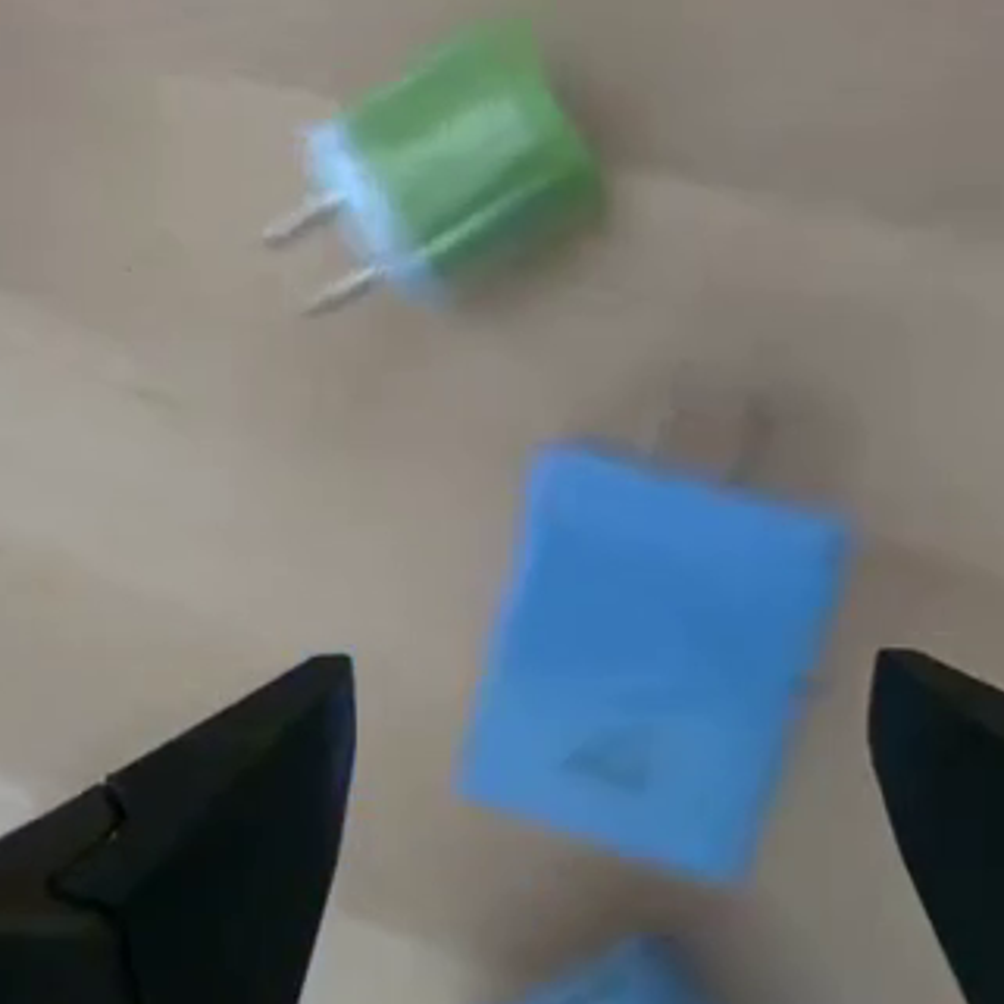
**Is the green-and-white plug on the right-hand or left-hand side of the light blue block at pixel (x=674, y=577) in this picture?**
left

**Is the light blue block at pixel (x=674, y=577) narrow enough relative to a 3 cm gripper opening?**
no

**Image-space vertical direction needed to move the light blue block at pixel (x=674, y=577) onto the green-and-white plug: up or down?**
up

